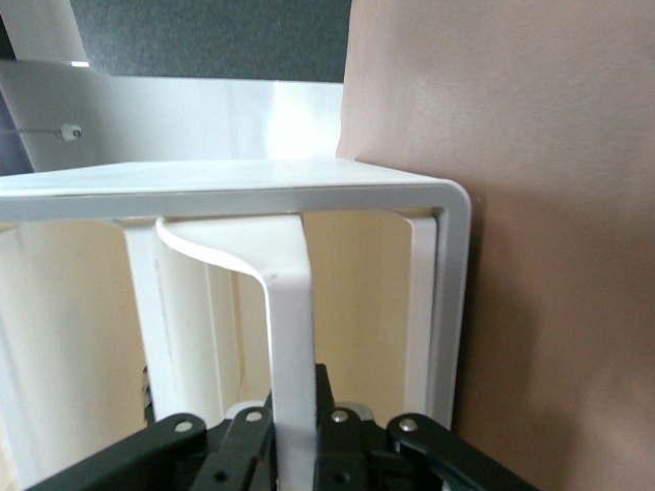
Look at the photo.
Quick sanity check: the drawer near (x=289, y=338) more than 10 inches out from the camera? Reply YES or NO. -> NO
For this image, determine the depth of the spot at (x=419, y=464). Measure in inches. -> 4.1 inches
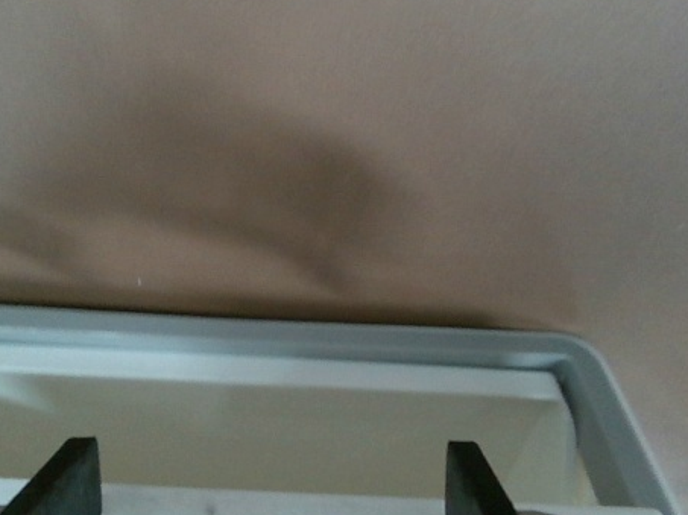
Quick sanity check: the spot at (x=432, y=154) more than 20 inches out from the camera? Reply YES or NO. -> NO
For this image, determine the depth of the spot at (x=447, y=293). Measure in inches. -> 8.7 inches
